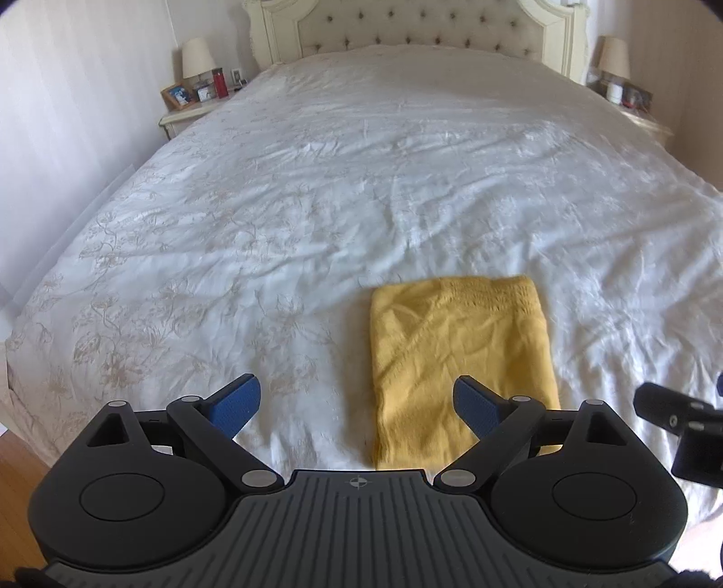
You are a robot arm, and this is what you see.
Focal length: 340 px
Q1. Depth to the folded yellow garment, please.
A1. 13.1 inches

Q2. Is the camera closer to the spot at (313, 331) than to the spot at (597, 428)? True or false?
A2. false

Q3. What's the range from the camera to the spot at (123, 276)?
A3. 18.3 inches

